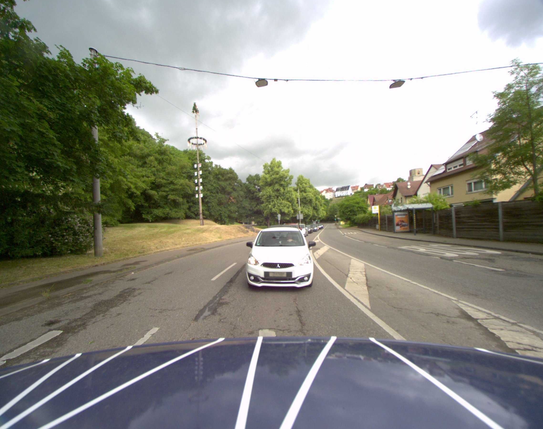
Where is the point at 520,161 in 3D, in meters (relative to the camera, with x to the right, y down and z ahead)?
(12.66, -2.65, 11.97)

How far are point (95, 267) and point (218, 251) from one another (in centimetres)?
685

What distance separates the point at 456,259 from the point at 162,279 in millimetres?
11404

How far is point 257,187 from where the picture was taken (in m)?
67.3

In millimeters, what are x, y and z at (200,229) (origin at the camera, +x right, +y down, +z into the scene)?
(-8933, 1831, 26719)

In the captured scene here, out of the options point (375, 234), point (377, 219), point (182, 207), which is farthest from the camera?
point (182, 207)

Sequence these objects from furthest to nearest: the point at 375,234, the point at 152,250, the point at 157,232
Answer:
the point at 375,234
the point at 157,232
the point at 152,250

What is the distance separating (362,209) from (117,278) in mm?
48956

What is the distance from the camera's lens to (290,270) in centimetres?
473

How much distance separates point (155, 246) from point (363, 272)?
1290 cm

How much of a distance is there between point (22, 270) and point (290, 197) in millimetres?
39578

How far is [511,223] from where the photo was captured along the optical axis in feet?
37.7

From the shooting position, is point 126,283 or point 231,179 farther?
point 231,179

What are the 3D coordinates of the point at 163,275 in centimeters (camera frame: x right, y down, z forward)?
(-386, 217, 741)

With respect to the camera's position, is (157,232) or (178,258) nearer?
(178,258)

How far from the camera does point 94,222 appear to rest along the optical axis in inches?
376

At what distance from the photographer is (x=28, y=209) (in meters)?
6.10

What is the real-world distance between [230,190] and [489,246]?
54116mm

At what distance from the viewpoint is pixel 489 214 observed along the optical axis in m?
12.7

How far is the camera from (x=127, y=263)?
950cm

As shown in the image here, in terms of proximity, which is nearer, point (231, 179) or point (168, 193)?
point (168, 193)

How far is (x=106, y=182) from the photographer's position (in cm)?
866

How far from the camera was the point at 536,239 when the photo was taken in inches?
409
